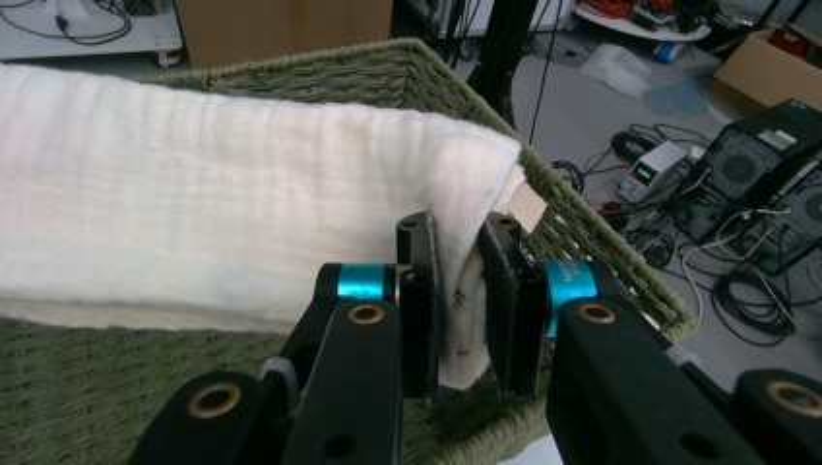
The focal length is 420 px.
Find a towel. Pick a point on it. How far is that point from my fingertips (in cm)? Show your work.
Where the fingertips would meet: pixel (443, 256), depth ~ 11.2 cm
Towel: pixel (241, 204), depth ~ 13.9 cm
Forward = object depth - fingertip depth = 13.9 - 11.2 = 2.7 cm
Right of the fingertips ~ -6.5 cm
Down from the fingertips ~ -1.6 cm
Straight-line distance = sqrt(forward**2 + right**2 + down**2) = sqrt(2.7**2 + (-6.5)**2 + (-1.6)**2) = 7.2 cm
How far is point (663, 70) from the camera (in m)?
2.193
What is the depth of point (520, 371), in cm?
7.9
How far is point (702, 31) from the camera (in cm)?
224.7
